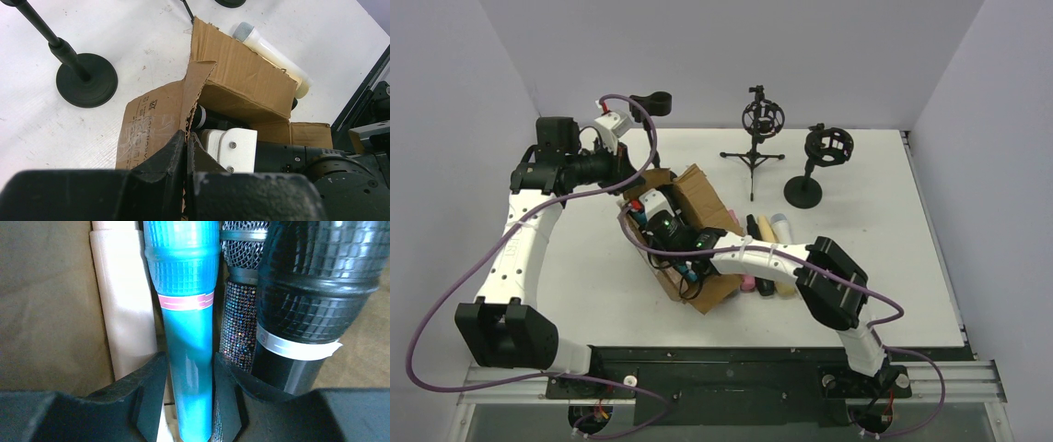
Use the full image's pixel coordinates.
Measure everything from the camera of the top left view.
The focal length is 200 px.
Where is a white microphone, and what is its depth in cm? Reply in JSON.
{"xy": [269, 48], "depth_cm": 47.0}
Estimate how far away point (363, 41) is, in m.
0.60
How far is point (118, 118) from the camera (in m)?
0.40
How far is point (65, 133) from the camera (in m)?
0.37
